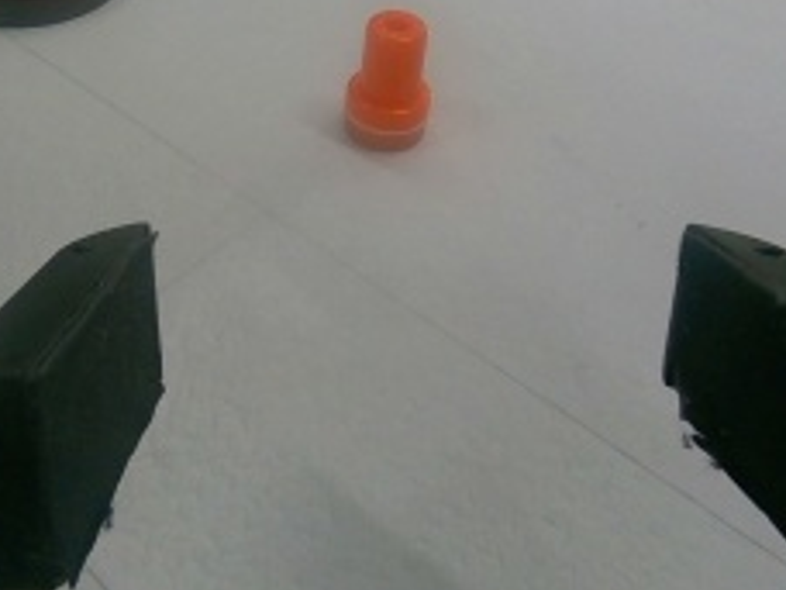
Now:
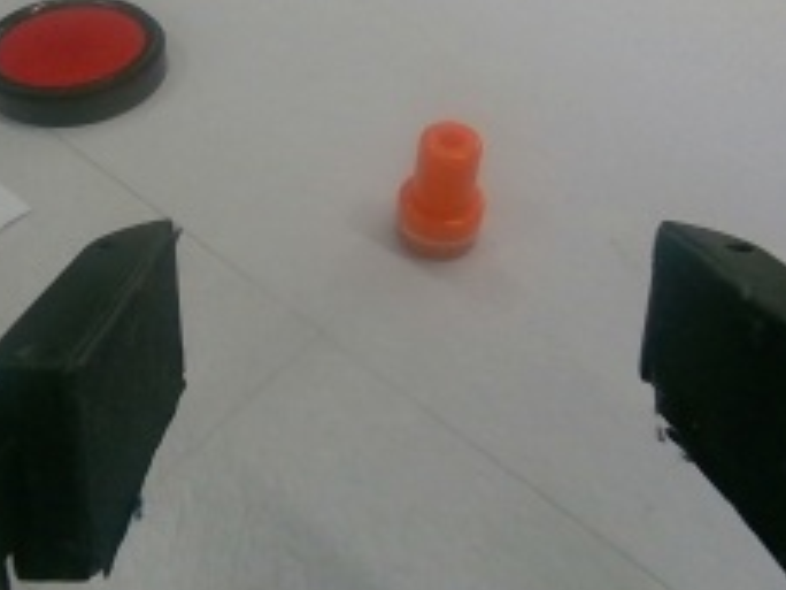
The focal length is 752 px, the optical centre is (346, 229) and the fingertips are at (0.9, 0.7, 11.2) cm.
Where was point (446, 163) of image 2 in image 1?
[391, 46]
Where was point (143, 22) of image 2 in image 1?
out of view
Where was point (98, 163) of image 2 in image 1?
[49, 61]
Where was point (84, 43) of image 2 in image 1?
out of view
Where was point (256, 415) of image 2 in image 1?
[200, 282]
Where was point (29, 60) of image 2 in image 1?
out of view
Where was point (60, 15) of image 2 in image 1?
out of view
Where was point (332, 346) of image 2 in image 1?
[283, 225]
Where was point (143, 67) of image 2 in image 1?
out of view
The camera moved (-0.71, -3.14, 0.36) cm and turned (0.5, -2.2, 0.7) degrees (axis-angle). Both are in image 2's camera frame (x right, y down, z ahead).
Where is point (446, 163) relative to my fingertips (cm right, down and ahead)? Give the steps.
In image 1: (391, 46)
Lens distortion: small
Without the rotation = (391, 46) rotated by (-0.5, 2.2, -0.7) degrees = (418, 52)
Disparity in y = 52 - 163 = -111 px
Pixels from centre = 52 - 229 = -177 px
Depth = (focal length * move down - pixels from centre * move ahead) / disparity = (752 * (-3.14) - (-177) * 0.36) / (-111) = (-2361.28 - (-63.72)) / (-111) = -2297.56 / (-111) = 20.7 cm
Right of the camera = (x - centre x) * depth / focal length = (446 - 346) * 20.7 / 752 = 2.8 cm
Down from the camera = (y - centre y) * depth / focal length = (163 - 229) * 20.7 / 752 = -1.8 cm
Offset = (right, down, depth) - fingertips = (2.8, -1.8, 20.7) - (0.9, 0.7, 11.2) = (1.9, -2.5, 9.5) cm
Would the fingertips close on that exact spot? no
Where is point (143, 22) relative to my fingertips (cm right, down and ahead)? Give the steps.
In image 1: out of view, so can't triangulate
Depth by eye: about 29.2 cm
Right of the camera = (x - centre x) * depth / focal length = (143 - 346) * 29.2 / 752 = -7.9 cm
Down from the camera = (y - centre y) * depth / focal length = (22 - 229) * 29.2 / 752 = -8.0 cm
Offset = (right, down, depth) - fingertips = (-7.9, -8.0, 29.2) - (0.9, 0.7, 11.2) = (-8.8, -8.7, 18.0) cm
Would the fingertips close on that exact spot? no
